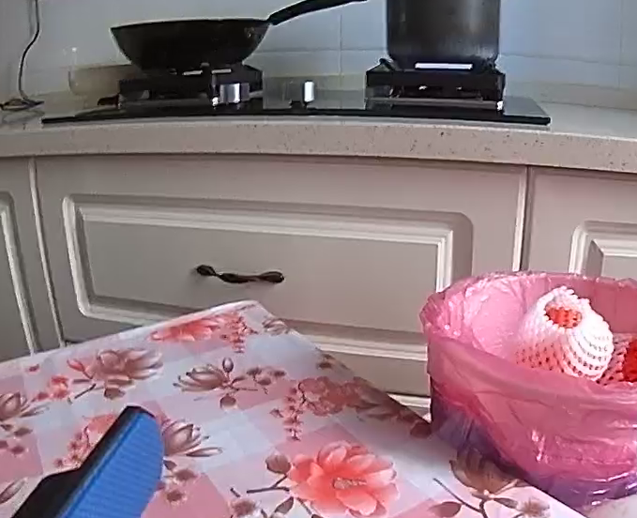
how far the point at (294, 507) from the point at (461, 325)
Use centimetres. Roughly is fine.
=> About 23cm
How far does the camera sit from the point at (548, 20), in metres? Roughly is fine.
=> About 1.07m
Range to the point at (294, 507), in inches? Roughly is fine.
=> About 14in
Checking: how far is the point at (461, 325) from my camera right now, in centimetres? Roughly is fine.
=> About 50cm
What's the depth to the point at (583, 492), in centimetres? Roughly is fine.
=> About 35cm
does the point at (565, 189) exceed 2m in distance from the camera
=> No
